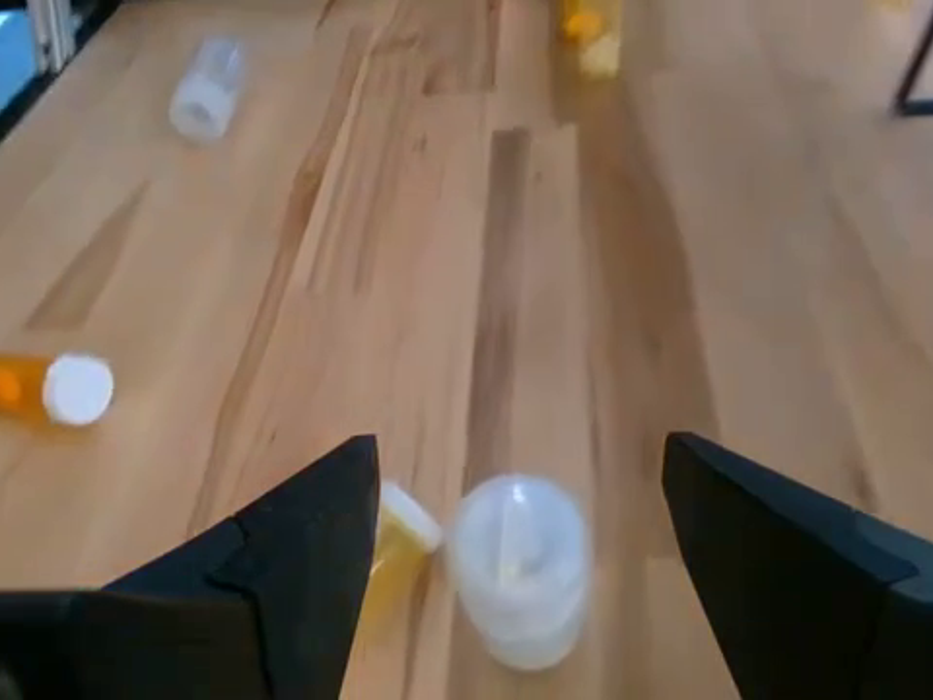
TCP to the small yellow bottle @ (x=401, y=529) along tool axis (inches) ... 2.5
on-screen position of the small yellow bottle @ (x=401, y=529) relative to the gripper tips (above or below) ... below
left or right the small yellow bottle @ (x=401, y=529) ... left
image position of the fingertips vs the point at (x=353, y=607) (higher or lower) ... higher
